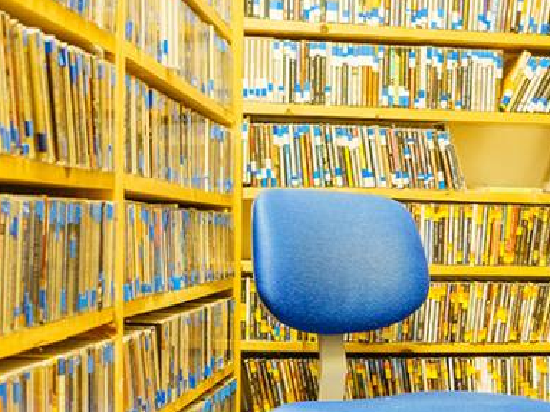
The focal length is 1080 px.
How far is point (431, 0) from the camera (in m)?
2.118
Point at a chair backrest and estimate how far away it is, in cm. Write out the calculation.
Location: (336, 260)
Endpoints: (252, 236), (428, 284)
Size in the image = √((428 − 252)² + (284 − 236)²) = 182 px
Real size ≈ 31.1 cm
Depth = focal length × real size / size in the image = 1080 × 31.1 / 182 = 184.5 cm
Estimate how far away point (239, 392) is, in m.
2.071
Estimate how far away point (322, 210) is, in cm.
183.7
